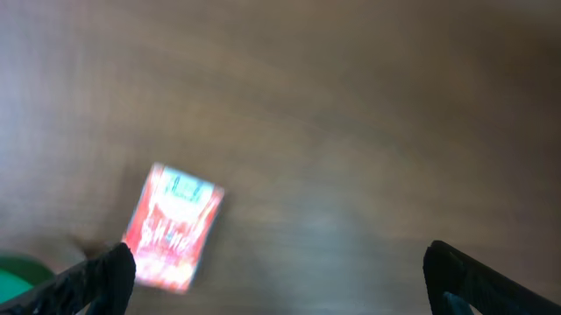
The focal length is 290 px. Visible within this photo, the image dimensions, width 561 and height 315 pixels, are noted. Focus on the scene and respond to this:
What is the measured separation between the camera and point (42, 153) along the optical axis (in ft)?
0.642

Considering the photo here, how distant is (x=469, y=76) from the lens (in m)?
0.415

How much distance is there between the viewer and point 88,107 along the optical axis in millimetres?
210

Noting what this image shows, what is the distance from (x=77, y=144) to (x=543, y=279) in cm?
64.7

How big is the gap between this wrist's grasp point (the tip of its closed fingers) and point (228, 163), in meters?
0.164

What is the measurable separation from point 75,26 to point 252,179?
0.181 metres

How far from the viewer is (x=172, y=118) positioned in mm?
234

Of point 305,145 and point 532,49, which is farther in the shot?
point 532,49

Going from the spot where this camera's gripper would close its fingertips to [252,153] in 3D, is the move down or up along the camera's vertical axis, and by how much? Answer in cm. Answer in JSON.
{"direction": "up", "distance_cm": 3.8}

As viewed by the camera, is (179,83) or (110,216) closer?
(110,216)

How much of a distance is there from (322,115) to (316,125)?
0.042 ft

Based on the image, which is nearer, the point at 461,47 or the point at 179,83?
the point at 179,83

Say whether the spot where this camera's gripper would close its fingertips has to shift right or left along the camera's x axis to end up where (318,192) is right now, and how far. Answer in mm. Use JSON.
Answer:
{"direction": "right", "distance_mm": 38}

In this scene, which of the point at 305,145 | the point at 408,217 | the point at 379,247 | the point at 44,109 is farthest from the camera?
the point at 408,217

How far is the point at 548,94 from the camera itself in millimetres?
512

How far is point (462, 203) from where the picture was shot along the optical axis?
1.247 ft

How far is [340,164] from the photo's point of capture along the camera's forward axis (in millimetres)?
301

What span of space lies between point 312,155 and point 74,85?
0.678ft

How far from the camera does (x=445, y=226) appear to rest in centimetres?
36.2

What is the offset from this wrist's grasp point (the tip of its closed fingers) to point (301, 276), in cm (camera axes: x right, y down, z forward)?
(2.0, 7.9, 17.4)

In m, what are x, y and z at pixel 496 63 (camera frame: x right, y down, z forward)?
(0.344, -0.152, 0.450)

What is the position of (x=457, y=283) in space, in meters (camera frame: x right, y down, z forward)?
(0.047, 0.034, 0.075)

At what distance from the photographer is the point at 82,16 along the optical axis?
0.214 m

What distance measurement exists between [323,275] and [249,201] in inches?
4.18

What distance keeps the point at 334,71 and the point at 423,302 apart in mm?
289

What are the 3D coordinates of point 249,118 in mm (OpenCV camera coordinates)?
(-29, -36, 263)

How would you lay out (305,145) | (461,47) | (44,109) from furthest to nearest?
1. (461,47)
2. (305,145)
3. (44,109)
